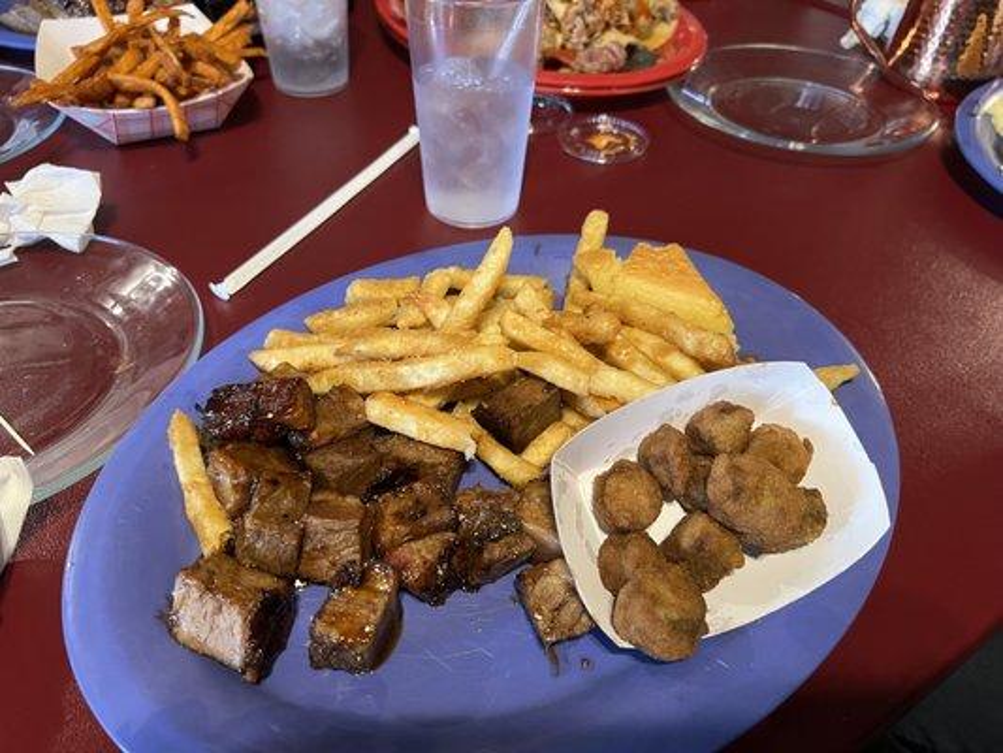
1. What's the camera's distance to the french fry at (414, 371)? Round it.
The range from the camera to the french fry at (414, 371) is 50 cm.
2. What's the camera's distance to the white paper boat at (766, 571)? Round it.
The range from the camera to the white paper boat at (766, 571) is 47 cm.
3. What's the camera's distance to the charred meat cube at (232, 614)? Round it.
The range from the camera to the charred meat cube at (232, 614) is 44 cm.
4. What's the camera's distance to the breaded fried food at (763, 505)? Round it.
The range from the camera to the breaded fried food at (763, 505) is 46 cm.
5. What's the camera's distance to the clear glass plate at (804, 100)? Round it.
The range from the camera to the clear glass plate at (804, 100) is 80 cm.
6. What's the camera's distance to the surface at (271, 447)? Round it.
The range from the camera to the surface at (271, 447) is 51 cm.
